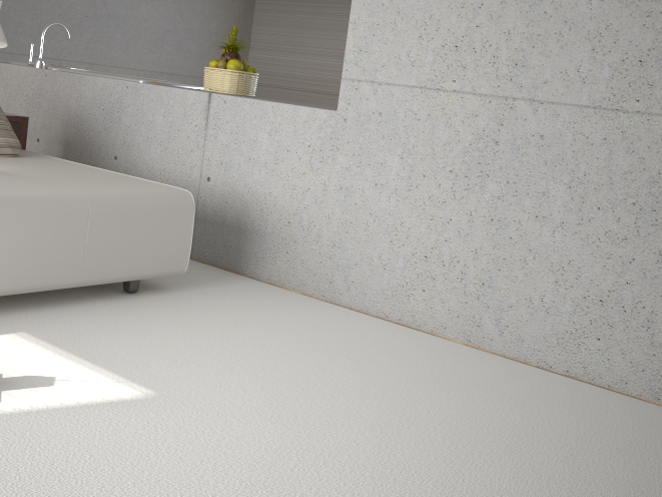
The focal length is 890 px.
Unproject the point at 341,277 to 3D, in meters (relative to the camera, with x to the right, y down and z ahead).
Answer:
(0.05, 0.15, 4.72)

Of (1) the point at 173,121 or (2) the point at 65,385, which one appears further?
(1) the point at 173,121

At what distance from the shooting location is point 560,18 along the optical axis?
393cm

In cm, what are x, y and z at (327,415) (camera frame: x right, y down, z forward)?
(-1, 57, 313)

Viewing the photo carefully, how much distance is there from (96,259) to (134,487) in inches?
71.0

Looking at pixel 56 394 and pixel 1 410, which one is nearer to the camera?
pixel 1 410

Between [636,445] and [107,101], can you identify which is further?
[107,101]

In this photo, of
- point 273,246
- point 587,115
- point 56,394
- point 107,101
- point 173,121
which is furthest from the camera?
point 107,101

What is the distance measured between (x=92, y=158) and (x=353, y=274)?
2.22 metres

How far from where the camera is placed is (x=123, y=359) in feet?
11.1

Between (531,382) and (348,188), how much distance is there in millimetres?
1410

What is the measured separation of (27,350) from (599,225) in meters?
2.42

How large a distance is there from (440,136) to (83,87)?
9.09ft

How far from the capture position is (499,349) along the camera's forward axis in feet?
13.8

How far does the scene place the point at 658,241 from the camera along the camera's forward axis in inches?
148

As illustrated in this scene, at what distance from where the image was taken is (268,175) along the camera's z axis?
4975 millimetres

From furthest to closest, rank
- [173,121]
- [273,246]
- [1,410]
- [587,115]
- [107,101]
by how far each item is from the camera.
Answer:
1. [107,101]
2. [173,121]
3. [273,246]
4. [587,115]
5. [1,410]

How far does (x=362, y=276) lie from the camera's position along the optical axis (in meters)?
4.65

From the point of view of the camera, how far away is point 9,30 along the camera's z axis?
25.4 ft

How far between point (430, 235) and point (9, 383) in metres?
2.17

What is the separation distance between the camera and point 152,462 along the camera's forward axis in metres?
2.56

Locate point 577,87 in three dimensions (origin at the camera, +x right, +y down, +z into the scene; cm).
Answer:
(108, -71, 391)

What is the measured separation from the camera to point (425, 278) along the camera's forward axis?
4.43 metres
